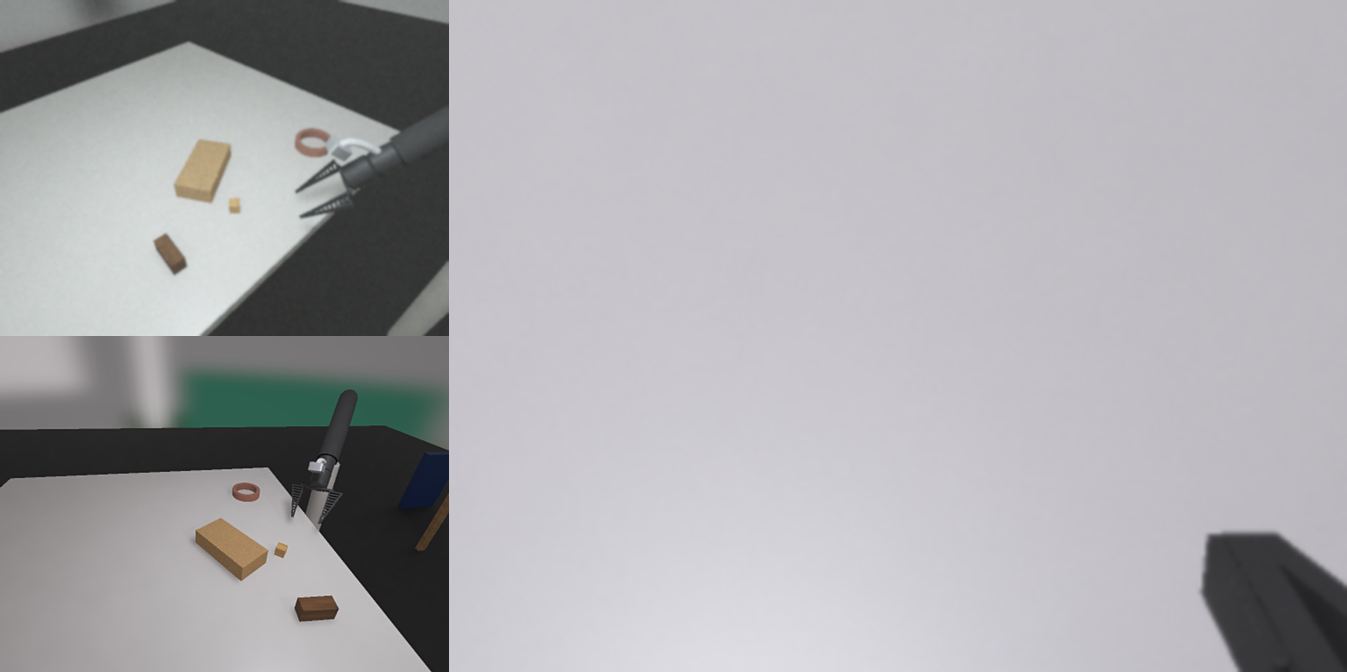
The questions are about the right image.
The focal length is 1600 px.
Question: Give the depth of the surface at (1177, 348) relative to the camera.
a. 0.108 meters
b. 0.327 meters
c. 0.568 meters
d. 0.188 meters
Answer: d.

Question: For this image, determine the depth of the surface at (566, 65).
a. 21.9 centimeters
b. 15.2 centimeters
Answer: a.

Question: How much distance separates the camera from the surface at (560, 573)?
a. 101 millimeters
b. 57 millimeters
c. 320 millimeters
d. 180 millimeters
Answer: d.

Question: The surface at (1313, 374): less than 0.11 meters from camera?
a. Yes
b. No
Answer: b.

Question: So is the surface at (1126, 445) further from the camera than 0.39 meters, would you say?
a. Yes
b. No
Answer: b.

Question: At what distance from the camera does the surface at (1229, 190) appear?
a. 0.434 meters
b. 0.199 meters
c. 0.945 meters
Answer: b.

